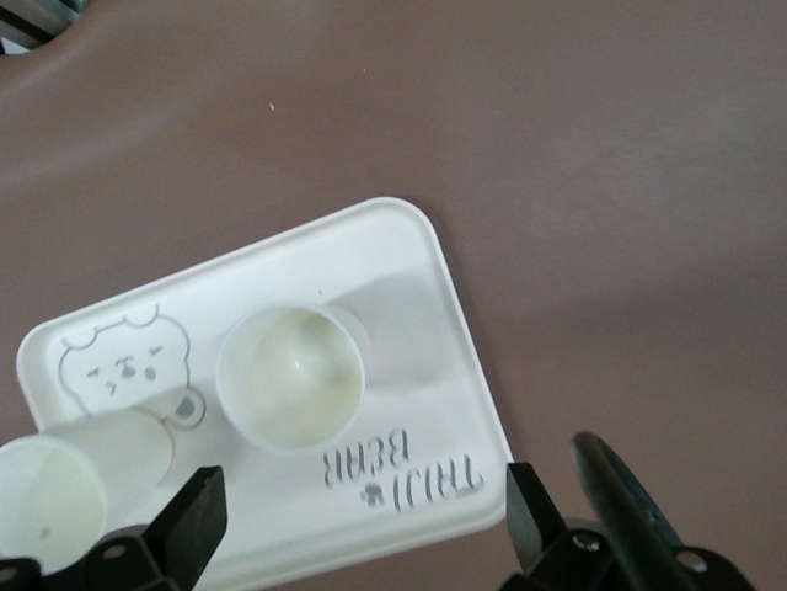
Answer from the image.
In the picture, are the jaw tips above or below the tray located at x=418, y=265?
In the picture, the jaw tips are below the tray located at x=418, y=265.
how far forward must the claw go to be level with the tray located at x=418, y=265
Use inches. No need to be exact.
The tray located at x=418, y=265: 6 in.
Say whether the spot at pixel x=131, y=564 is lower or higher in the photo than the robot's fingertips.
The spot at pixel x=131, y=564 is lower in the photo.
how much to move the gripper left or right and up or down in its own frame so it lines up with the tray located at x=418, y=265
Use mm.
Move 26 mm to the right and 63 mm up.
